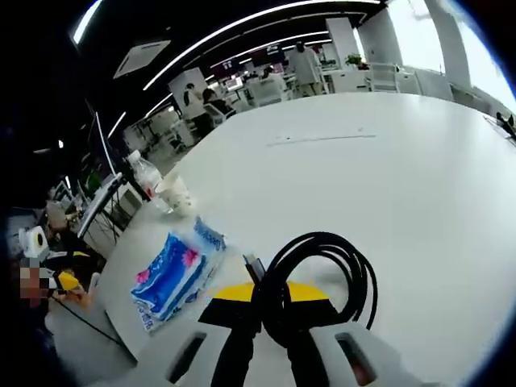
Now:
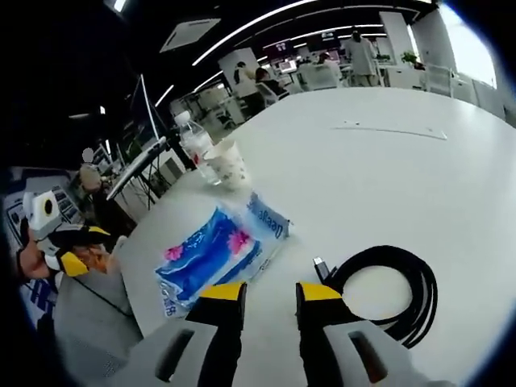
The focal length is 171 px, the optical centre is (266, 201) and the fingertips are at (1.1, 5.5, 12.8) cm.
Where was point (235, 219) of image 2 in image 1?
[184, 240]
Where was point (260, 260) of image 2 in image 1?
[208, 269]
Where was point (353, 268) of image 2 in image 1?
[292, 262]
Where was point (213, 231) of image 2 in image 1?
[169, 253]
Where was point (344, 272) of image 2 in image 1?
[283, 268]
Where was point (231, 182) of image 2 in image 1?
[181, 209]
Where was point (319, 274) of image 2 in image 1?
[253, 273]
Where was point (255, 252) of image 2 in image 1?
[203, 264]
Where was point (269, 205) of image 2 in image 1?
[209, 226]
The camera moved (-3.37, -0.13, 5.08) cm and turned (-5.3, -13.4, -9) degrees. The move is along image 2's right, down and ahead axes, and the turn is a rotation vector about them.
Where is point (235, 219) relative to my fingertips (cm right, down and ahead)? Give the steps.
In image 1: (184, 240)
Lens distortion: small
Corrected for the turn = (184, 240) rotated by (5.3, 13.4, 9) degrees = (226, 212)
Shift in x = 226 - 235 = -9 px, too small to triangulate
Depth ~ 21.4 cm
Right of the camera = (x - centre x) * depth / focal length = (235 - 266) * 21.4 / 171 = -3.9 cm
Down from the camera = (y - centre y) * depth / focal length = (219 - 201) * 21.4 / 171 = 2.3 cm
Offset = (right, down, depth) - fingertips = (-3.9, 2.3, 21.4) - (1.1, 5.5, 12.8) = (-5.0, -3.2, 8.6) cm
Would the fingertips close on that exact spot? no
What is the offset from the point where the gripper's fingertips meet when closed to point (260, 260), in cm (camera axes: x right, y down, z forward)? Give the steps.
In image 1: (208, 269)
Lens distortion: too large to triangulate
Depth ~ 17.9 cm
Right of the camera ~ -0.6 cm
Down from the camera ~ 6.4 cm
Offset = (right, down, depth) - fingertips = (-0.6, 6.4, 17.9) - (1.1, 5.5, 12.8) = (-1.7, 0.9, 5.1) cm
Would the fingertips close on that exact spot? no
